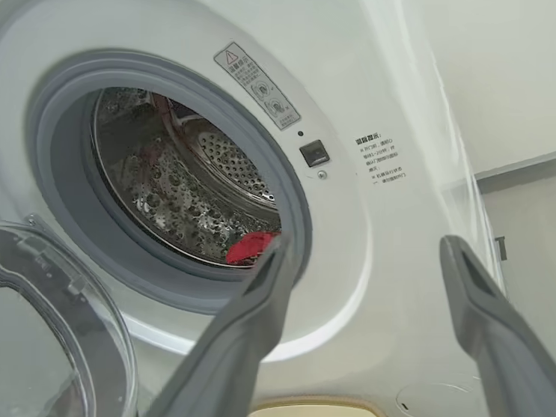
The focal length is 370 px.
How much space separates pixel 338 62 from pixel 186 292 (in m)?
0.36

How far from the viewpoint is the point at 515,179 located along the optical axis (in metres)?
0.88

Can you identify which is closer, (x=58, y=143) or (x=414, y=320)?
(x=414, y=320)

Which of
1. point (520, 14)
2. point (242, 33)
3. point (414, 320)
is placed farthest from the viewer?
point (520, 14)

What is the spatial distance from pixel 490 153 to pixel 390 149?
67.8cm

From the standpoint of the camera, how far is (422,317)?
1.165ft

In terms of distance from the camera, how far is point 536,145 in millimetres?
758

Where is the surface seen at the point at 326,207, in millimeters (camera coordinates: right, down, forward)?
(45, -2, 346)

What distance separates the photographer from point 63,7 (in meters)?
0.34

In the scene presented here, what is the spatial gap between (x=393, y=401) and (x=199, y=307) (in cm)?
28.4

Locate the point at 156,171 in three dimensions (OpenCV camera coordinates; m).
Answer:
(-0.210, -0.063, 0.706)

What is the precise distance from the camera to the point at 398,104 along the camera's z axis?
26.3 centimetres

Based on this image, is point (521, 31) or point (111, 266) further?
point (521, 31)

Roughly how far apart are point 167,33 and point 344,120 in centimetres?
15.6

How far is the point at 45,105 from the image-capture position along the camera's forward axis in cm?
40.5

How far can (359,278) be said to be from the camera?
0.37 meters

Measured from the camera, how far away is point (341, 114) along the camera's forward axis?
28.0 cm

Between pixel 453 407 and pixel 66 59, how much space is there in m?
0.56

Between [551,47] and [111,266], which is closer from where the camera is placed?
[111,266]

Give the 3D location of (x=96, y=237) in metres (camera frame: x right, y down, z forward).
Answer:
(-0.225, 0.039, 0.509)

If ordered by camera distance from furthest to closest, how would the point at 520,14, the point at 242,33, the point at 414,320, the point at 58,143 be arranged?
the point at 520,14 → the point at 58,143 → the point at 414,320 → the point at 242,33

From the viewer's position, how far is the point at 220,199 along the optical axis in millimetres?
803

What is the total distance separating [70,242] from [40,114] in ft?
0.57
